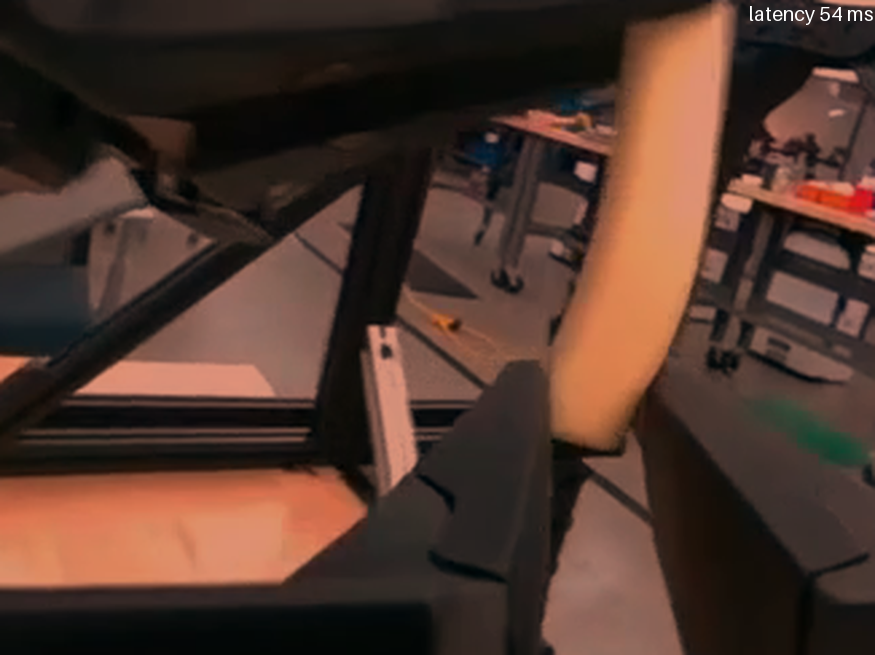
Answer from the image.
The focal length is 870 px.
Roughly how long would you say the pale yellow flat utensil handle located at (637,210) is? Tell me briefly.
2.1 in.

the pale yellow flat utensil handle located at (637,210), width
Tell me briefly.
Maybe 0.5 in.

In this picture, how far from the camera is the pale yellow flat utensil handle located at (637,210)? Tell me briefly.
I'd say 3.9 in.

